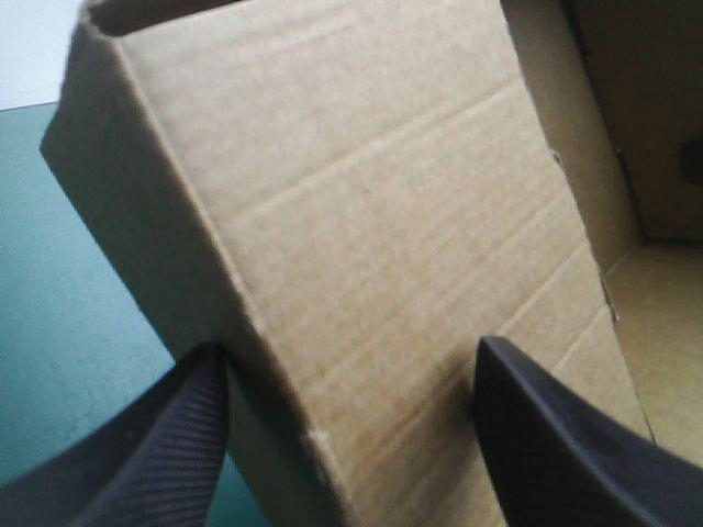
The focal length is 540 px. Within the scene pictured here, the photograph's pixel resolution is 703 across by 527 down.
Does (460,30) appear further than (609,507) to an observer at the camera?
Yes

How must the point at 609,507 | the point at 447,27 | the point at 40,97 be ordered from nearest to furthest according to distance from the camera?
the point at 609,507, the point at 447,27, the point at 40,97

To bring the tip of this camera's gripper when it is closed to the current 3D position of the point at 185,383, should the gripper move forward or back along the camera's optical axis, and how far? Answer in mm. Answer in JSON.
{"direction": "back", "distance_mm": 25}

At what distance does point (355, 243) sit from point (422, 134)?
1.33 inches

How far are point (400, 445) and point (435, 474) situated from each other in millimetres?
13

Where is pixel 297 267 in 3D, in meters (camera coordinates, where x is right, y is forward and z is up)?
(-0.009, 0.100, -0.006)

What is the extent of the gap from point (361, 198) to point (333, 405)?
1.63 inches

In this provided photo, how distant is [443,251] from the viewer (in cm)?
12.6

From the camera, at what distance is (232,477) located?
0.398 meters

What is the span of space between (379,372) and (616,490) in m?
0.052

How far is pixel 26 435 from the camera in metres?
0.381

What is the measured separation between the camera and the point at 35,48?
58.7 cm

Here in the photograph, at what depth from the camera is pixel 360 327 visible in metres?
0.108

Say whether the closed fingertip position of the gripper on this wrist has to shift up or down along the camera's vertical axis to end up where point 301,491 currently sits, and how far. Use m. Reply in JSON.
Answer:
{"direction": "down", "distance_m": 0.025}

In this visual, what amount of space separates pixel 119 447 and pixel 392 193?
7.0cm

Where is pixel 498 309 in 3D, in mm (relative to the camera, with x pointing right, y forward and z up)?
(38, 137, -18)

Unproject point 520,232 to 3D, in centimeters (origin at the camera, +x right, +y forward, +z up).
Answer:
(4.7, 14.7, 0.1)

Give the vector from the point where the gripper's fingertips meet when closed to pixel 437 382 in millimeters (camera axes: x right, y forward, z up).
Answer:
(18, 0, -1)

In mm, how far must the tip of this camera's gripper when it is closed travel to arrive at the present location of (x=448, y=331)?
24

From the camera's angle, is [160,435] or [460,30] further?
[460,30]

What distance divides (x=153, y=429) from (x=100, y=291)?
41.1cm

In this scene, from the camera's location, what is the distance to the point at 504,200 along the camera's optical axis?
0.144 metres

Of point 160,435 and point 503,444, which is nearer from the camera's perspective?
point 160,435

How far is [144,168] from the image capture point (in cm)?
9.7

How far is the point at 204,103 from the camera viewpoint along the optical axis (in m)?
0.092

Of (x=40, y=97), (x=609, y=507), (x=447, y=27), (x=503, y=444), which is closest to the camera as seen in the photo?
(x=609, y=507)

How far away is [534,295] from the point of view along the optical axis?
148mm
